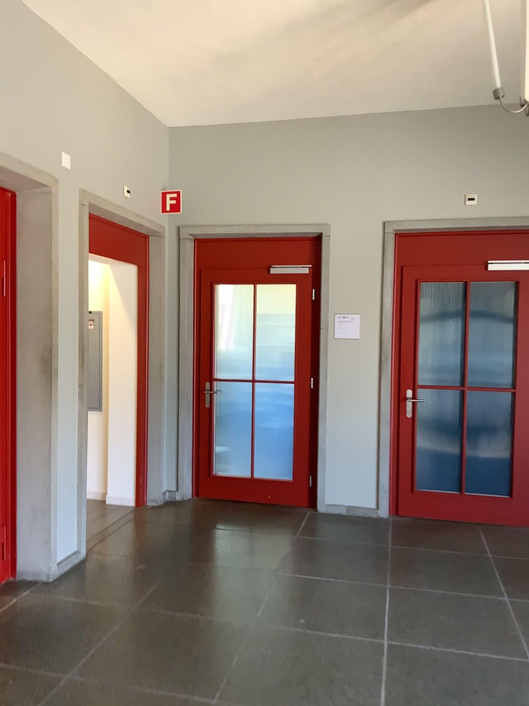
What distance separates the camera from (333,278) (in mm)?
4996

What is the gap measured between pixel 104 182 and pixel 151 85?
2.68 feet

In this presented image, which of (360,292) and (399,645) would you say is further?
(360,292)

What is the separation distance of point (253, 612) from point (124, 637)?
71 centimetres

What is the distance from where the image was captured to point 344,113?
4887 mm

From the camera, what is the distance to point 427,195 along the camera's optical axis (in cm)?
486

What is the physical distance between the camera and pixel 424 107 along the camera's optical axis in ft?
15.4

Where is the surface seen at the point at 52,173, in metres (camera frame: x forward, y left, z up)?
(3.52, 1.27, 1.03)

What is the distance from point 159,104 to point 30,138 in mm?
1668

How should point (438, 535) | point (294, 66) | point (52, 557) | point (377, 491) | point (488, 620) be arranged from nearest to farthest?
point (488, 620), point (52, 557), point (294, 66), point (438, 535), point (377, 491)

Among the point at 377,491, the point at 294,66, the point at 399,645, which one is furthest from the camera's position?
the point at 377,491

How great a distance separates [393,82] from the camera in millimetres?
4148

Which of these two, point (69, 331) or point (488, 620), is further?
point (69, 331)

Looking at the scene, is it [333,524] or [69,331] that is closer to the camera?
[69,331]

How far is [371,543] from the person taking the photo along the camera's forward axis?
14.1 feet

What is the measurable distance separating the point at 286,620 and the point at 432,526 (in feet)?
6.50

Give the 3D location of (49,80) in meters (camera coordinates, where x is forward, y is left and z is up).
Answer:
(3.49, 1.28, 1.58)

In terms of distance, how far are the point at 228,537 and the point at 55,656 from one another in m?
1.76

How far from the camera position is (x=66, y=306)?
3738 millimetres

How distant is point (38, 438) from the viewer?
3646mm

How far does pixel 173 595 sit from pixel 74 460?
3.60 feet

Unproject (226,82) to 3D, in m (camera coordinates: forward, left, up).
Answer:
(4.20, 0.27, 1.89)

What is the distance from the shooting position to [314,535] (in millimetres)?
4449
